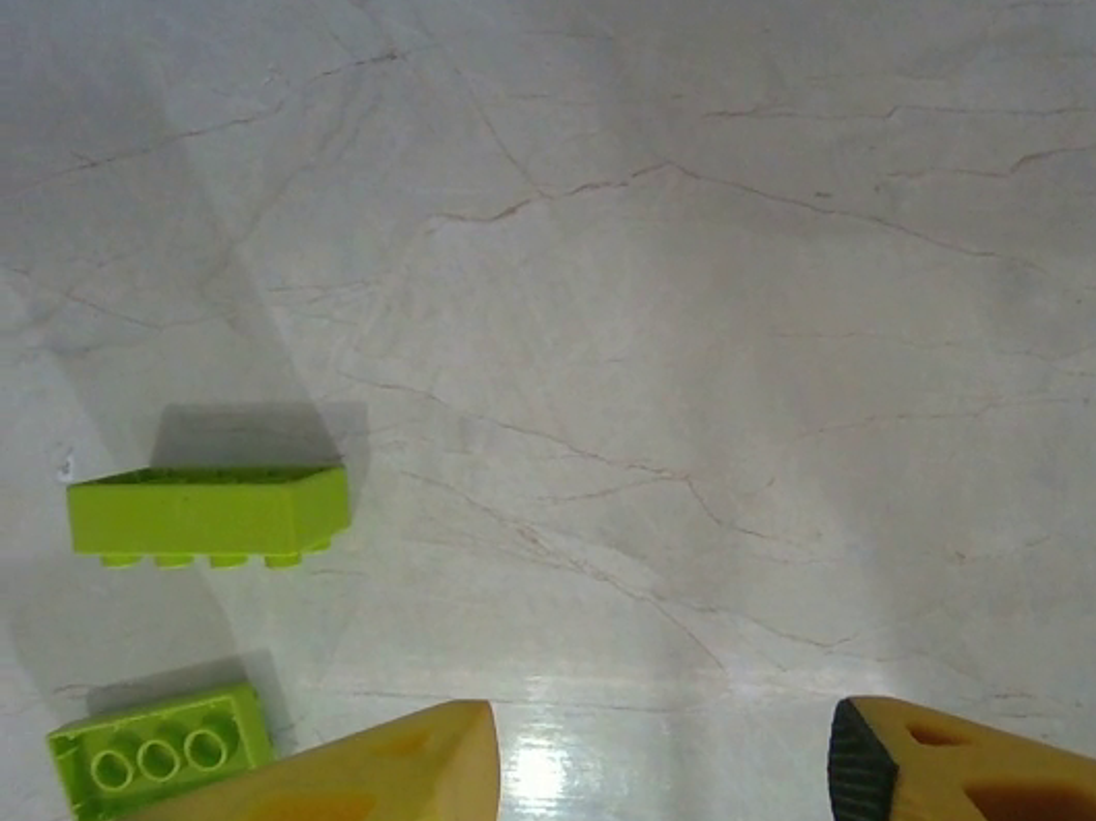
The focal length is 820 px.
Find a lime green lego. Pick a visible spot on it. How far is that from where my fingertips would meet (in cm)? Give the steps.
Where the fingertips would meet: at (665, 743), depth ≈ 9.3 cm
Lime green lego: at (120, 764), depth ≈ 24.7 cm
Ahead = object depth − fingertip depth = 24.7 − 9.3 = 15.4 cm
Right of the fingertips ≈ -16.5 cm
Down from the fingertips ≈ 6.5 cm
Distance = √(ahead² + right² + down²) = √(15.4² + (-16.5)² + 6.5²) = 23.5 cm
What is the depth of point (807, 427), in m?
0.224
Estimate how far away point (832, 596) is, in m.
0.228
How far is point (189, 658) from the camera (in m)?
0.250
